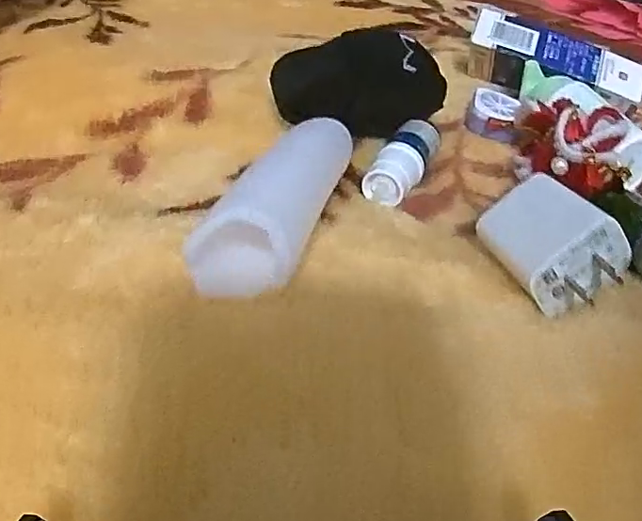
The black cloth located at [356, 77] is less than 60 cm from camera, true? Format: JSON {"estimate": true}
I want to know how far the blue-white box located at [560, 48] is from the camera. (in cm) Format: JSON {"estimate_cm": 33.1}
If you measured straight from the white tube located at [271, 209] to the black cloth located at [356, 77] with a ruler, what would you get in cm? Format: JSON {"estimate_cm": 13.7}
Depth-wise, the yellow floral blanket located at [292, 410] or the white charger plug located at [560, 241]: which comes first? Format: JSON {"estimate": "yellow floral blanket"}
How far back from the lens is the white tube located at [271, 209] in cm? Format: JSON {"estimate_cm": 15.8}
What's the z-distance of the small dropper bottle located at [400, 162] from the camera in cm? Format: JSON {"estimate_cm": 25.7}
